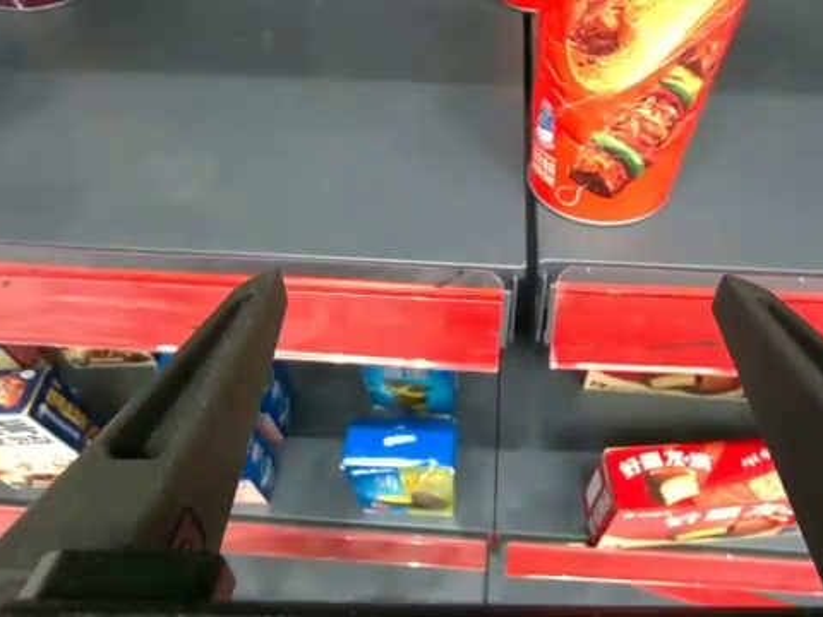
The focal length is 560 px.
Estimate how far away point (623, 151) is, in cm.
21.4
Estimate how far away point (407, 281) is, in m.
0.232
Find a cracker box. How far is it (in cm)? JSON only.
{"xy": [678, 491], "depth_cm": 43.6}
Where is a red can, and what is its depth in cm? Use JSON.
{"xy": [631, 52], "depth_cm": 18.6}
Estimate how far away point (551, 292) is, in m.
0.227
